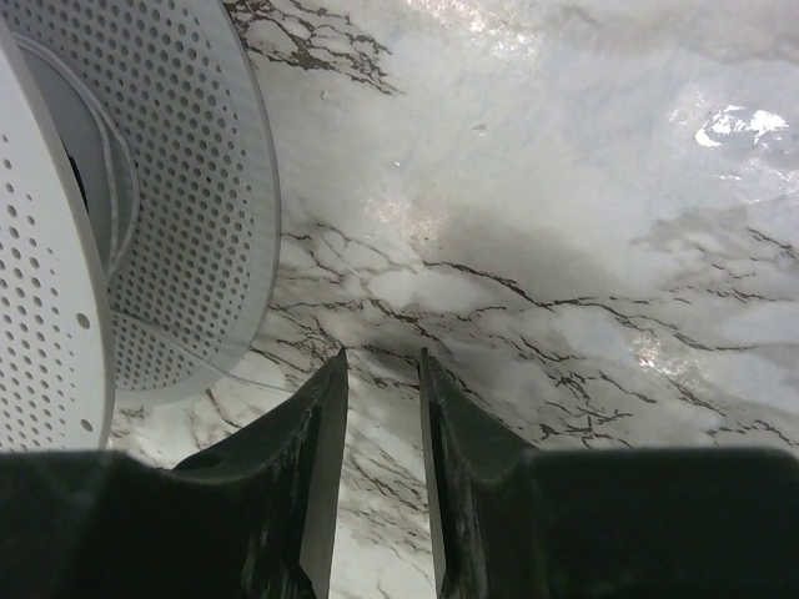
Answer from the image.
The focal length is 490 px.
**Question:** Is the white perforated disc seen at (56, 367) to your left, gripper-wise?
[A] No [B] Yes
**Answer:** B

